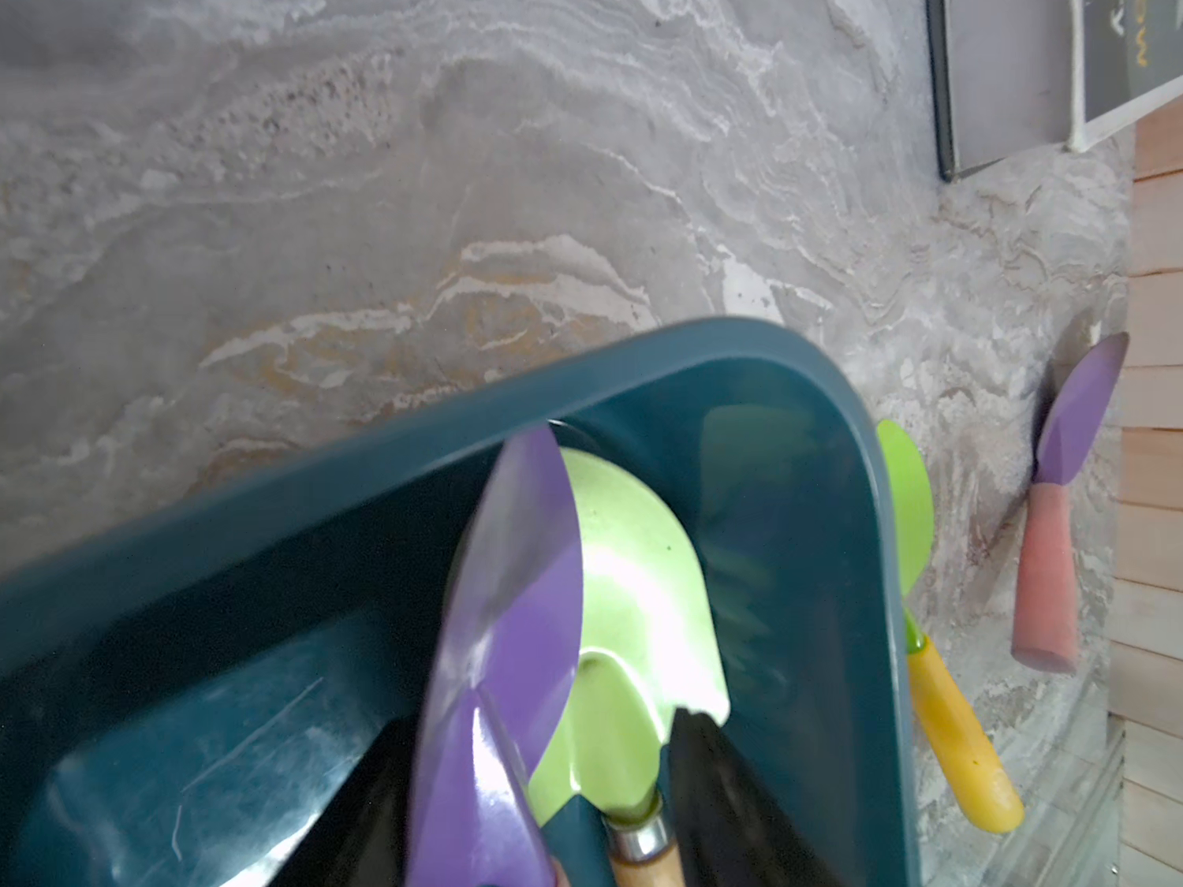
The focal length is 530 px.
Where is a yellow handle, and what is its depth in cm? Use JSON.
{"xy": [964, 747], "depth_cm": 24.5}
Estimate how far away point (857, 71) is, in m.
0.193
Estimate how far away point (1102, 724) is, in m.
0.474
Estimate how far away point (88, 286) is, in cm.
8.9
